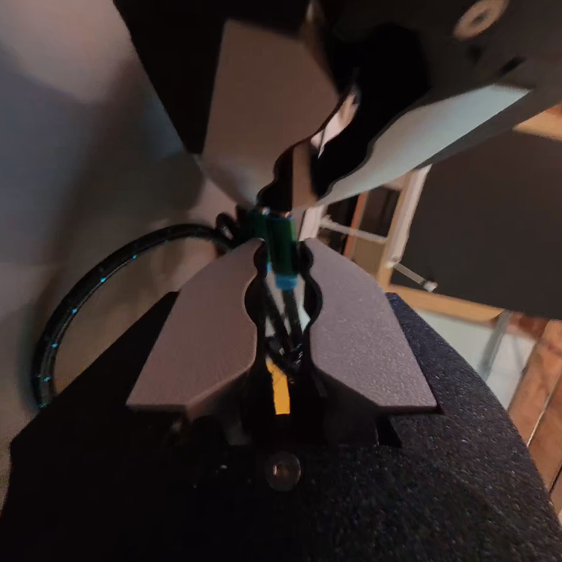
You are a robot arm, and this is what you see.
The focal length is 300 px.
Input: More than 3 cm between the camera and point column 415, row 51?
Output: Yep
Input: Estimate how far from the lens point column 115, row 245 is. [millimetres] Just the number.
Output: 131
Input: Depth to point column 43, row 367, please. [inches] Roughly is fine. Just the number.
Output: 4
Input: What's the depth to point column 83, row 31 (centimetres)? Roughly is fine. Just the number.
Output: 9
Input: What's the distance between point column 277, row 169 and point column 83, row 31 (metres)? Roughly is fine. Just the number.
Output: 0.08
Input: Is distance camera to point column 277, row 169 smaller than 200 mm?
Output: Yep
